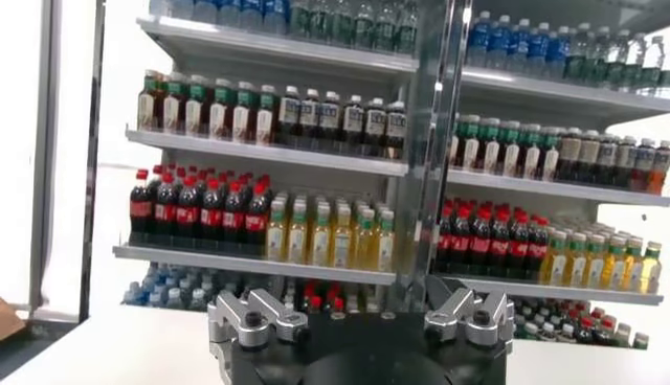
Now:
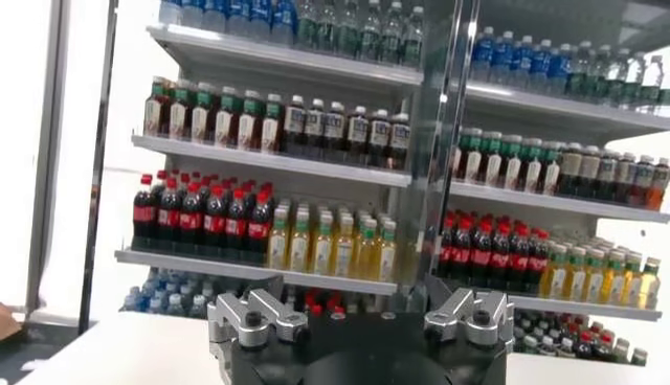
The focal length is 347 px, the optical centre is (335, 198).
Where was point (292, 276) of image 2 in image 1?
[291, 268]
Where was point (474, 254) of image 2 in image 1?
[473, 242]
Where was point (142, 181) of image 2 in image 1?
[138, 176]
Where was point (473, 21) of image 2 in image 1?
[468, 5]
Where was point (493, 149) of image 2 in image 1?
[491, 135]
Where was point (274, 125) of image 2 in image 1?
[269, 116]
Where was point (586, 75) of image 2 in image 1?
[585, 58]
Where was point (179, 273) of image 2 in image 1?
[178, 267]
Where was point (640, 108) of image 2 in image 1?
[640, 90]
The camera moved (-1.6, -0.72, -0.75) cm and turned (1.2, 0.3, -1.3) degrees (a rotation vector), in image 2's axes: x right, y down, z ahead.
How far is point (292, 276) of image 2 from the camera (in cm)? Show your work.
In image 1: (291, 268)
Lens distortion: small
With the camera's turn undone = (291, 268) rotated by (-1.2, -0.3, 1.3) degrees = (287, 275)
Parallax in x = 287 - 292 = -5 px, too small to triangulate
Depth: about 108.9 cm
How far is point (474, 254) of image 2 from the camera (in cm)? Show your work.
In image 1: (473, 242)
Lens distortion: small
With the camera's turn undone = (473, 242) rotated by (-1.2, -0.3, 1.3) degrees = (470, 252)
Parallax in x = 470 - 474 = -4 px, too small to triangulate
Depth: about 117.7 cm
